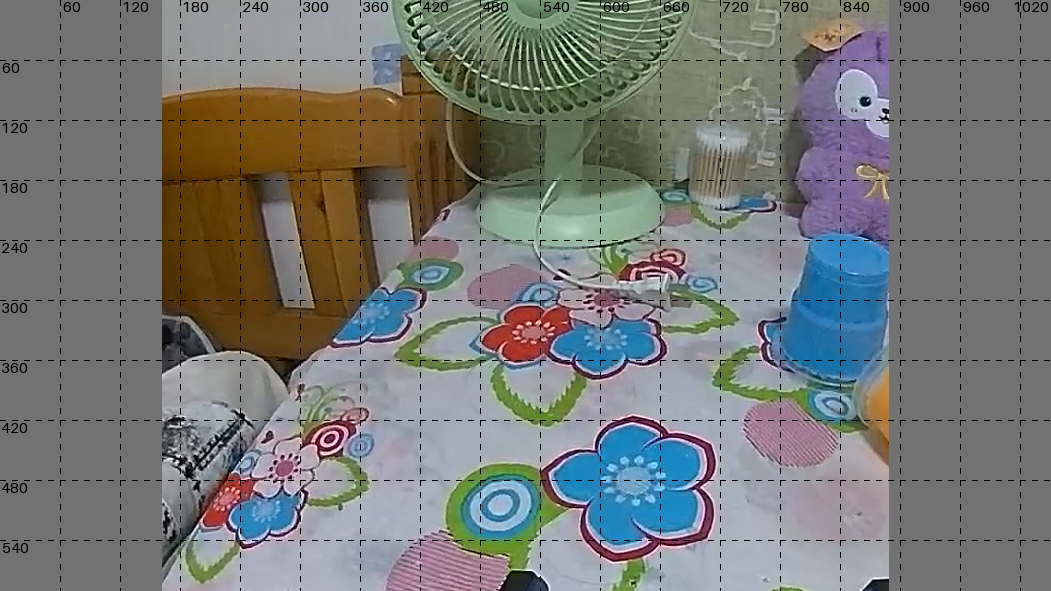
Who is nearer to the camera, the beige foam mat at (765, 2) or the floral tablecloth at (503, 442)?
The floral tablecloth.
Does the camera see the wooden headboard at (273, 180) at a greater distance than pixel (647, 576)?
Yes.
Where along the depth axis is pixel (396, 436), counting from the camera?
34.7 cm.
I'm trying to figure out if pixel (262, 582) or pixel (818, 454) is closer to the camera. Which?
Pixel (262, 582).
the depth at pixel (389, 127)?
67.7 cm.
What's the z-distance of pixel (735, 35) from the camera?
58.4 cm.
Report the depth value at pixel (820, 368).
35.5 cm.
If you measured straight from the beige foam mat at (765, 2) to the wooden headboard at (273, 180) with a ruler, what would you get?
59.8 cm.
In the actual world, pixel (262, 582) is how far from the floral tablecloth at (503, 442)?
14.6 cm.
